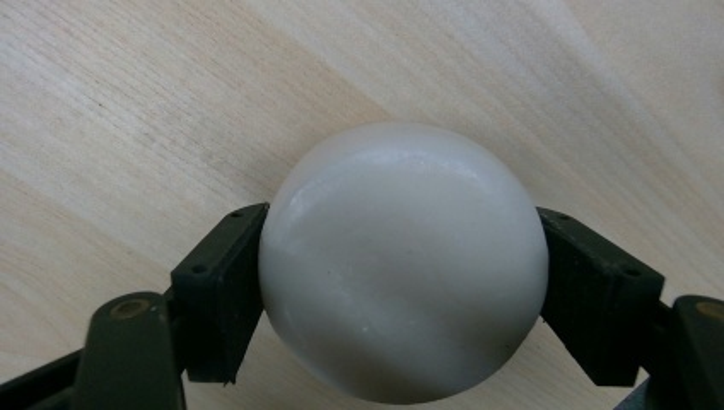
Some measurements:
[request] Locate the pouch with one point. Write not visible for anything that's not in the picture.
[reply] not visible
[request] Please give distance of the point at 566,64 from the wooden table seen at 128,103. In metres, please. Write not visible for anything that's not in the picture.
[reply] 0.126 m
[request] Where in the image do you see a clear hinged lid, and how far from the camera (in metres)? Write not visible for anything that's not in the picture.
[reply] not visible
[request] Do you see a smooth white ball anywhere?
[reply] Yes
